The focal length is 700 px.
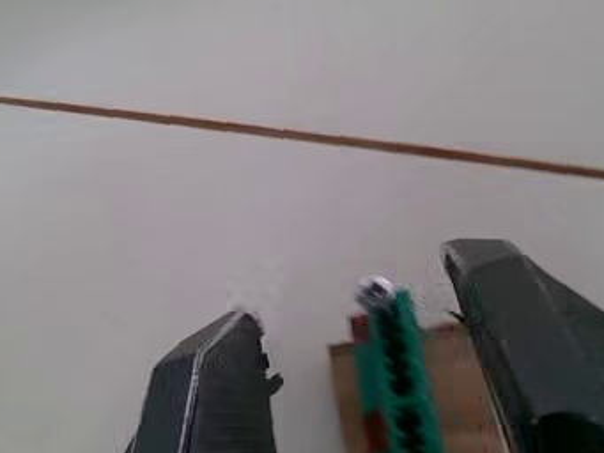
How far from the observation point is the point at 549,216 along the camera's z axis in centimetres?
14.0

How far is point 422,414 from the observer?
96 mm

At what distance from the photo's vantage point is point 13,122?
219mm

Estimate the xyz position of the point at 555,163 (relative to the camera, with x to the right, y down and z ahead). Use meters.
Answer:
(0.052, -0.013, 0.148)

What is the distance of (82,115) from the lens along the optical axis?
209 millimetres

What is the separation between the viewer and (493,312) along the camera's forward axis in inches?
2.99

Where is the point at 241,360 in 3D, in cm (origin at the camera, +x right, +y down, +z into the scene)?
(-0.8, 1.8, 9.5)

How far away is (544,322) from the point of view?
7.2 cm

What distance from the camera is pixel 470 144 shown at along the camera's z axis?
156 mm

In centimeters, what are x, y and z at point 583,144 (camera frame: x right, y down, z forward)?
(5.8, -1.7, 14.9)

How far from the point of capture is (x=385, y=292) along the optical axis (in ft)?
0.345

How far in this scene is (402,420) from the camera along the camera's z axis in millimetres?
97
